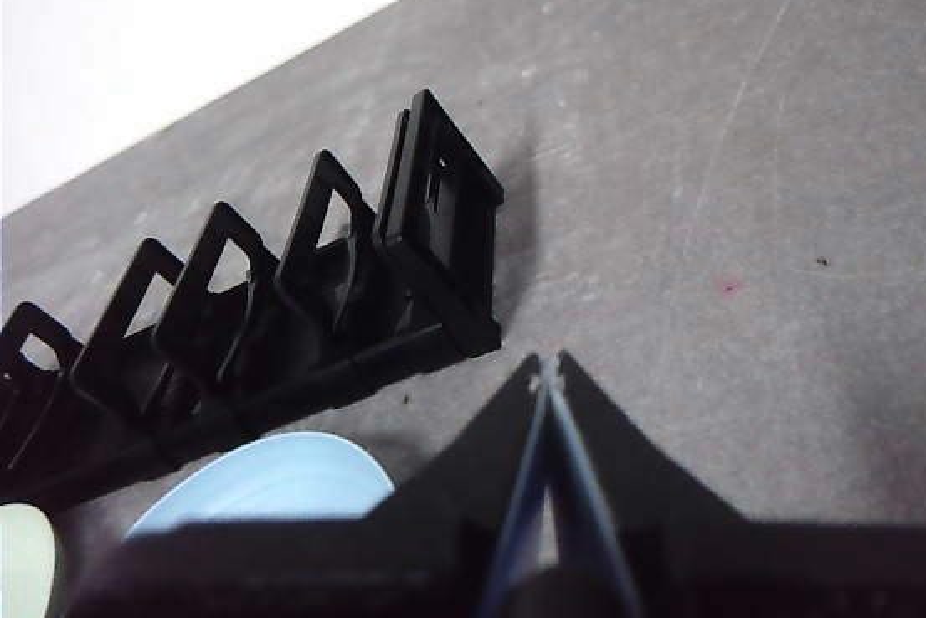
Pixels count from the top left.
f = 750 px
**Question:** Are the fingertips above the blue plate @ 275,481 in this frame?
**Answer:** yes

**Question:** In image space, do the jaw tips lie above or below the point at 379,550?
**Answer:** above

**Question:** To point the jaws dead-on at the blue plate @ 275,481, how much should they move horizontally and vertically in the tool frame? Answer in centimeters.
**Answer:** 12.4 cm left, then 16.1 cm down

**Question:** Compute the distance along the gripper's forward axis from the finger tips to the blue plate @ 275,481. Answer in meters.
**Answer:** approximately 0.165 m

